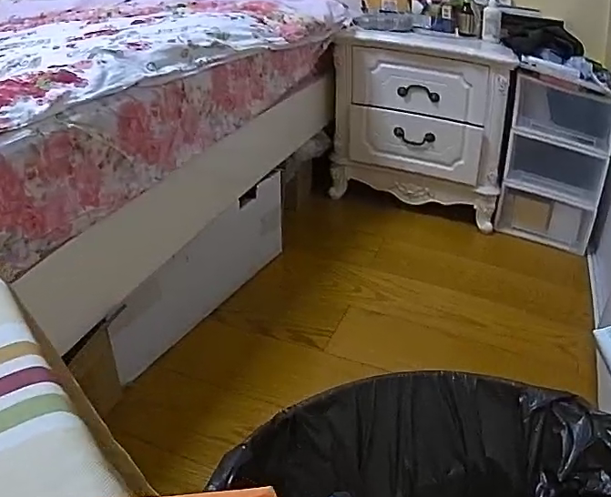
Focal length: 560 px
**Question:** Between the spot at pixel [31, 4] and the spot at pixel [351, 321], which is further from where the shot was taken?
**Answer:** The spot at pixel [31, 4].

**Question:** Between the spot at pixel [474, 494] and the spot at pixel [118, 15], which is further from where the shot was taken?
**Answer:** The spot at pixel [118, 15].

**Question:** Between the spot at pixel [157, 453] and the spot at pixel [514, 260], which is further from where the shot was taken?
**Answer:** The spot at pixel [514, 260].

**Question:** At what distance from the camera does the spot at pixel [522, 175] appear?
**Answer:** About 5.4ft.

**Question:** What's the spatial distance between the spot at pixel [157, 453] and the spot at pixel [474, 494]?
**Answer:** About 2.5ft.

